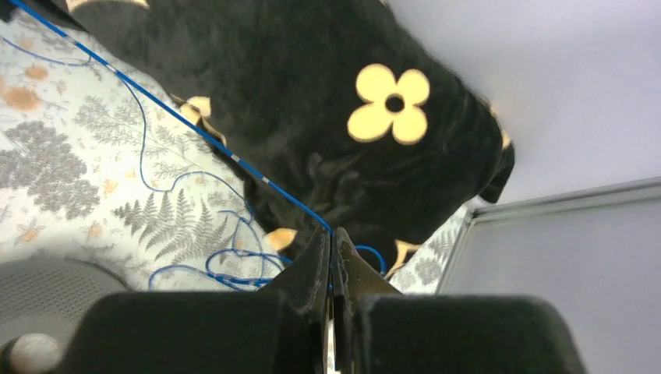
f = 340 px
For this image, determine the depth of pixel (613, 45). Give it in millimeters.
It's about 410 mm away.
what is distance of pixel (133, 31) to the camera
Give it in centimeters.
Maybe 38.1 cm.
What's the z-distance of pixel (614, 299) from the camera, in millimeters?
473 mm from the camera.
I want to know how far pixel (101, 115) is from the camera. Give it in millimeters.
Roughly 445 mm from the viewpoint.
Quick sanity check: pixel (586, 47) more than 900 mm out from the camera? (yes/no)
No.
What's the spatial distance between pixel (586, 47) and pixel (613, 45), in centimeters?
2.7 cm or so.
